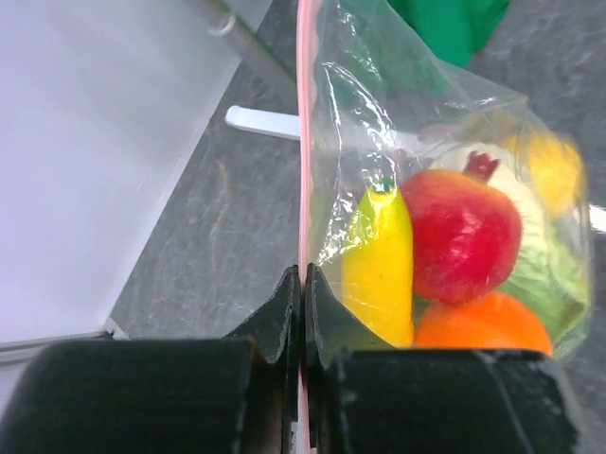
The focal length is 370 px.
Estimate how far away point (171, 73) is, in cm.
54.6
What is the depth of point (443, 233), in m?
0.192
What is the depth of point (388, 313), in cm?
16.4
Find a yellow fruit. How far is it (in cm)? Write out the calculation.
Pixel: (377, 255)
Edge pixels: (341, 263), (411, 263)
Span in the image = 411 - 341 = 70 px
Actual span ≈ 3.2 cm
Distance from the camera = focal length · actual span / span in the image = 370 · 3.2 / 70 = 16.9 cm
